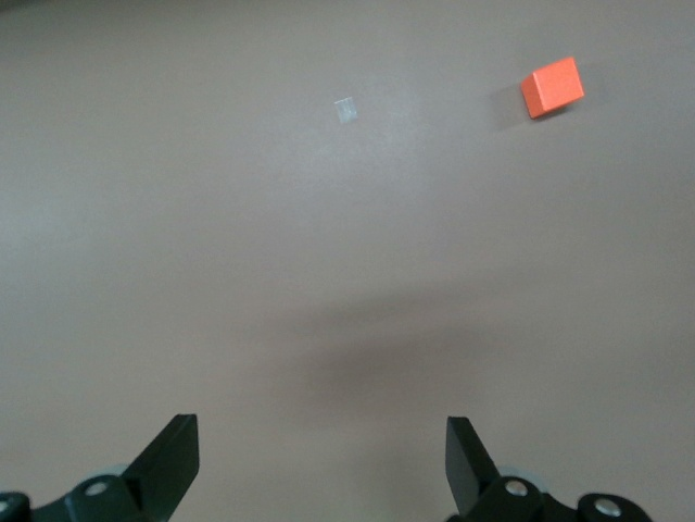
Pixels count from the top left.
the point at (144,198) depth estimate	23.6 inches
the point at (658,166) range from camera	21.4 inches
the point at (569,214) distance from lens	22.1 inches
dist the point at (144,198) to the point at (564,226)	23.0 inches
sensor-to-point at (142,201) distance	23.7 inches
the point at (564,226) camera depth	22.2 inches
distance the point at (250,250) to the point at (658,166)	22.0 inches
